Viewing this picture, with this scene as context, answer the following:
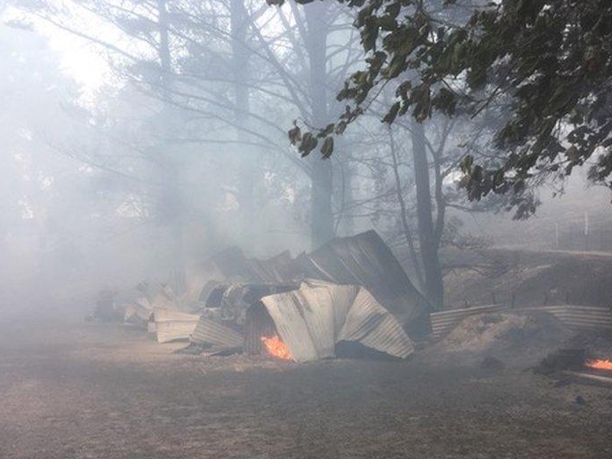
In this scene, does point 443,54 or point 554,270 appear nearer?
point 443,54

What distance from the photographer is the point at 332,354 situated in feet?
46.2

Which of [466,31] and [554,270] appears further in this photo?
[554,270]

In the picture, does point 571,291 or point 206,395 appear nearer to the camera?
point 206,395

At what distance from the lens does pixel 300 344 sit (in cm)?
1402

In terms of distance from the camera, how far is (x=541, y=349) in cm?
1338

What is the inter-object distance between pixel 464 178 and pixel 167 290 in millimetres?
19753

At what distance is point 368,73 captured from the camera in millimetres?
4414

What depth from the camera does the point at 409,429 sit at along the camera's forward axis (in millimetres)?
8627

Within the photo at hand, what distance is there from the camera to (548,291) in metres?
17.4

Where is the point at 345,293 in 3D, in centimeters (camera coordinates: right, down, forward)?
(84, 135, 1488)

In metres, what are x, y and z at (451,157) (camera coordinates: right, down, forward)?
(3.99, -1.97, 19.30)

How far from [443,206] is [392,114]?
44.1 ft

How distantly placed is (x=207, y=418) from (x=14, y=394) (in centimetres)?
396

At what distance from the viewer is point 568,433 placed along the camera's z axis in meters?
8.10

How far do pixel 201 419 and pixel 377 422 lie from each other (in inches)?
94.2

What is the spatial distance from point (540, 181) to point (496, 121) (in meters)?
1.72

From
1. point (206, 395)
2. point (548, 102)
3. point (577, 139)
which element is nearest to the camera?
point (548, 102)

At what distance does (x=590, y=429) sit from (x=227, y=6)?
72.6 ft

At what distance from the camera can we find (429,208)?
18.0 meters

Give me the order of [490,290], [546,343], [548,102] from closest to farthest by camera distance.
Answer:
1. [548,102]
2. [546,343]
3. [490,290]

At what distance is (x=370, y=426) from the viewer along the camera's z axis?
883cm

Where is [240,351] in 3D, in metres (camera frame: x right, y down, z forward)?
(-1.43, 2.65, 15.49)
